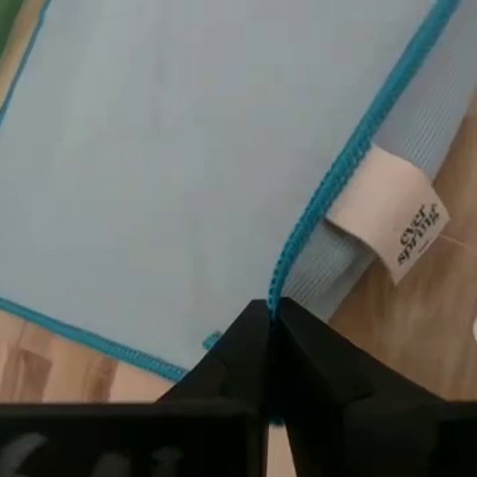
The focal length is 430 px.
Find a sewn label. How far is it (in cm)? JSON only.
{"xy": [388, 210], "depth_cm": 12.0}
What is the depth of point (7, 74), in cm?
33.9
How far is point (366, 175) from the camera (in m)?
0.126
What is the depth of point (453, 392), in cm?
11.7
